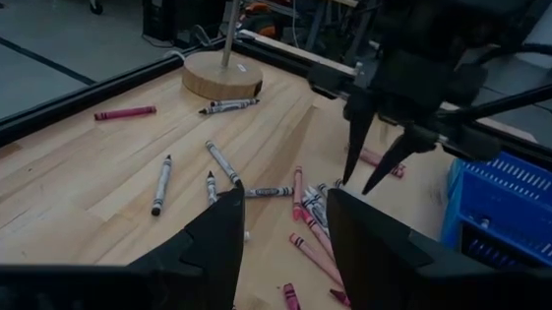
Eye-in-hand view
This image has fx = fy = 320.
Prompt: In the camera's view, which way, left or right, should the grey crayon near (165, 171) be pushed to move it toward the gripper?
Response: Right

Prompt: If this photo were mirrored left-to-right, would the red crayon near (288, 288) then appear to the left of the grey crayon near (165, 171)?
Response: Yes

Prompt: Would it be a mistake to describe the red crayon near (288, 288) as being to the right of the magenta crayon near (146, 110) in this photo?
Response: No

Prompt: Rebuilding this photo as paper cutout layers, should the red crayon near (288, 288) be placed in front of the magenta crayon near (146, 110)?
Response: Yes

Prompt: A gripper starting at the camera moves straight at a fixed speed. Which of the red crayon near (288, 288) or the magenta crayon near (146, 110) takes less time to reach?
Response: The red crayon

